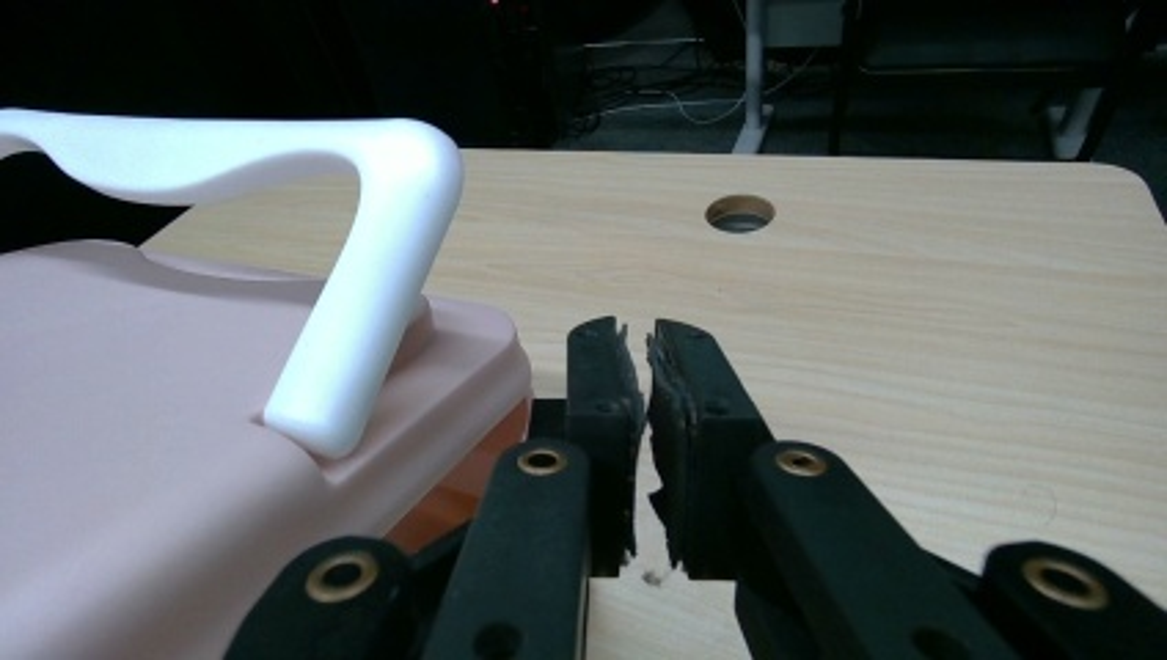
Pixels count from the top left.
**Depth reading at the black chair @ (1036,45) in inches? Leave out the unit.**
38.5

